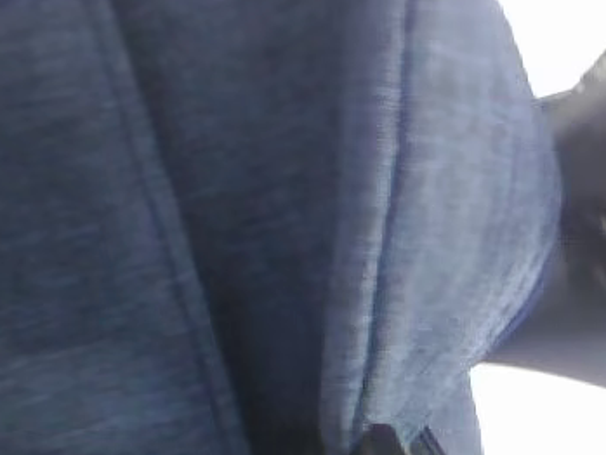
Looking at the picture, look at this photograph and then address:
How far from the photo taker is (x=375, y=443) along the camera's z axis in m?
0.106

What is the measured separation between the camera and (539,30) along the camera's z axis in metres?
0.450

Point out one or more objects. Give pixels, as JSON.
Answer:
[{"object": "fabric", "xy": [28, 221]}]

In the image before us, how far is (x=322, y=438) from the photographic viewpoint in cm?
10.8

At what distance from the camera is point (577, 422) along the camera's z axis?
43.9cm
